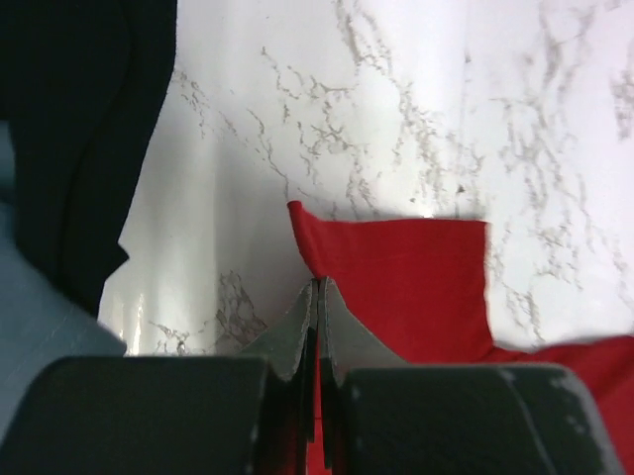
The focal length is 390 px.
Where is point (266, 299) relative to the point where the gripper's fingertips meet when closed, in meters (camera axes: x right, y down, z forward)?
(-0.032, 0.018, 0.085)

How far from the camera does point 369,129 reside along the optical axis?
233 millimetres

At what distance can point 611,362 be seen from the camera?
1.108 ft

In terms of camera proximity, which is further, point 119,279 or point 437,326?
point 437,326

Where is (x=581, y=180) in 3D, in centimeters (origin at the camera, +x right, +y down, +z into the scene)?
(19.7, -4.5, 29.3)

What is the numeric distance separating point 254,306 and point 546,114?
0.239 m

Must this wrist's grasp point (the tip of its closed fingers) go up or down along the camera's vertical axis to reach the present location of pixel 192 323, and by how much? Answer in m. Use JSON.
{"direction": "down", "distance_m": 0.030}

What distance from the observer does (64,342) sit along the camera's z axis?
105 millimetres

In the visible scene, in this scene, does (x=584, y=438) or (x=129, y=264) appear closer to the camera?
(x=584, y=438)

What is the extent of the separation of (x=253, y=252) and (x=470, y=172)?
6.04 inches

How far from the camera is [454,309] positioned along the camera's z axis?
0.275m

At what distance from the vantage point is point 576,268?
310 mm

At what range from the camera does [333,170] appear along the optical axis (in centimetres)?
23.1

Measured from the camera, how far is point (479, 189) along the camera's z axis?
266 millimetres

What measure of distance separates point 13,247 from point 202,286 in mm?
121

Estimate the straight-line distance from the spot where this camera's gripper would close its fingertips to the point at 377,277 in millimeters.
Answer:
104

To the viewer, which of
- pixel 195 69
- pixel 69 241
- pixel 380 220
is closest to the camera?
pixel 69 241

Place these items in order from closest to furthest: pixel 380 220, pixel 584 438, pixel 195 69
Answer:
pixel 584 438, pixel 195 69, pixel 380 220

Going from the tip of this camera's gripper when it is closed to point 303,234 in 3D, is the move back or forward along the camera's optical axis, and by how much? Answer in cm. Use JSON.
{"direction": "forward", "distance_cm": 7.1}

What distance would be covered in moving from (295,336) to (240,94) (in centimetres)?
15.9

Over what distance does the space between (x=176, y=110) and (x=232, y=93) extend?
0.098 feet

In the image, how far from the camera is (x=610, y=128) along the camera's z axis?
0.957ft

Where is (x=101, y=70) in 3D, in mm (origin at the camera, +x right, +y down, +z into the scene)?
(-60, -46, 104)

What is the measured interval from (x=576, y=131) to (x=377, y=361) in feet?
0.953

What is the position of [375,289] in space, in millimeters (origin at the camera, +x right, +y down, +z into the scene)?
(34, 32, 247)

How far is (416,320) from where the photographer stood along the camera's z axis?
0.264 metres
